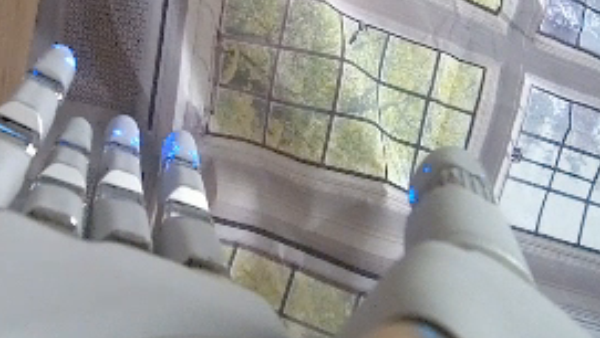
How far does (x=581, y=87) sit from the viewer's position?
73.1cm

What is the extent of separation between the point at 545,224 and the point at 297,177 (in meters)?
0.346

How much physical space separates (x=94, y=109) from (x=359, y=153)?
302 millimetres

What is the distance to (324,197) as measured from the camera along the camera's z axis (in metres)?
0.571

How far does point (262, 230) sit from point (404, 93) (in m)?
0.221

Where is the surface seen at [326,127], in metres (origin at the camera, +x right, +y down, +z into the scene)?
(0.024, -0.043, 0.552)

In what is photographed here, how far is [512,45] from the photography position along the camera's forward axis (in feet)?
2.233

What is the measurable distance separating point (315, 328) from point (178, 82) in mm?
293

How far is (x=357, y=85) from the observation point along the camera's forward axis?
56.0 cm

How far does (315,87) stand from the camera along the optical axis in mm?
545

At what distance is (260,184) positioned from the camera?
1.909 feet

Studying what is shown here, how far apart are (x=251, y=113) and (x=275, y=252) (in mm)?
151

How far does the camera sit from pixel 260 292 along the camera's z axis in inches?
22.91

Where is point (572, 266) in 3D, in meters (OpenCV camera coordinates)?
(0.334, 0.112, 0.756)

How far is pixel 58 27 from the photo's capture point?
1.699 feet

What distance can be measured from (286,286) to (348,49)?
25.3 centimetres

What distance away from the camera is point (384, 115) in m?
0.601

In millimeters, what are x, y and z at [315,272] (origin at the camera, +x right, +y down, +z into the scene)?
(11, 105, 576)
